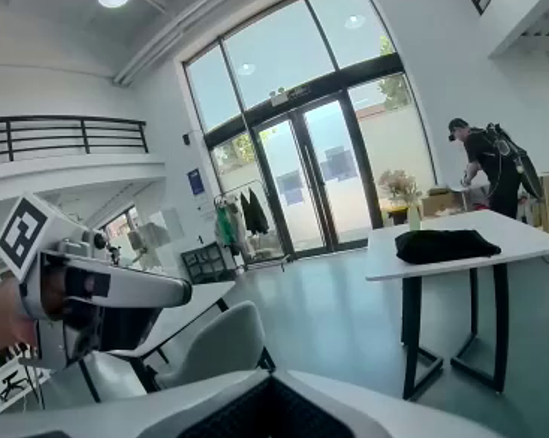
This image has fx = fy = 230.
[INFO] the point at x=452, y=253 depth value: 0.6 metres
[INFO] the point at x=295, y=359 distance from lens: 1.4 metres
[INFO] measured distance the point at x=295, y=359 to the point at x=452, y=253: 1.3 metres
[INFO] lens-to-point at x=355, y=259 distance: 3.2 metres
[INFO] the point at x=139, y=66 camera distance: 3.9 metres
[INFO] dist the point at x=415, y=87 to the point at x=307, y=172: 2.0 metres
